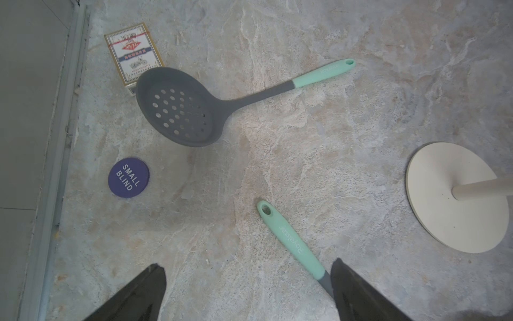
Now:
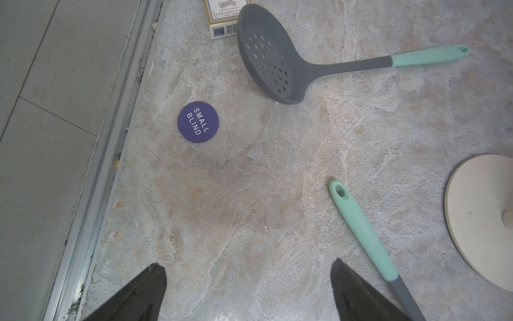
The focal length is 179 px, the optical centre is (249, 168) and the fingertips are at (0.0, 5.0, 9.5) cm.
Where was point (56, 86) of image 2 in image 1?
out of view
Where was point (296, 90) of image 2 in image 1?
[214, 128]
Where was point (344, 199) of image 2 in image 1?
[269, 217]
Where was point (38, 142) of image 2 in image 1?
out of view
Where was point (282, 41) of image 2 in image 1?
[194, 87]
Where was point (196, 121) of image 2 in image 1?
[126, 178]
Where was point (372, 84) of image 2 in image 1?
[282, 106]
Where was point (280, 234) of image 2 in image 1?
[221, 263]
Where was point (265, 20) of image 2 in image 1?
[171, 76]
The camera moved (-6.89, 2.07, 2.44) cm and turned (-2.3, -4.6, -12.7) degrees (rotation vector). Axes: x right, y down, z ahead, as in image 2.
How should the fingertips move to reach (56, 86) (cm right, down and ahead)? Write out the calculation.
In image 1: out of view, so can't triangulate
Depth ~ 19.5 cm
Right of the camera ~ -21.0 cm
Down from the camera ~ -8.4 cm
From the fingertips = (right, down, depth) - fingertips = (-21.0, -8.4, 19.5) - (0.0, 5.0, 9.5) = (-21.0, -13.4, 10.0) cm
Between the fingers? no
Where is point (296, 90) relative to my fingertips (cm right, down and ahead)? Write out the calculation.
In image 1: (214, 128)
Lens distortion: small
Corrected for the turn = (214, 128) rotated by (2.3, 4.6, 12.7) degrees = (239, 116)
Disparity in x = 239 - 296 = -57 px
Pixels from centre = 239 - 249 = -10 px
Depth = (focal length * move right - pixels from centre * move ahead) / disparity = (179 * (-6.89) - (-10) * 2.44) / (-57) = (-1233.31 - (-24.4)) / (-57) = -1208.91 / (-57) = 21.2 cm
Right of the camera ~ 5.5 cm
Down from the camera ~ -8.7 cm
From the fingertips = (right, down, depth) - fingertips = (5.5, -8.7, 21.2) - (0.0, 5.0, 9.5) = (5.5, -13.7, 11.7) cm
Between the fingers? no
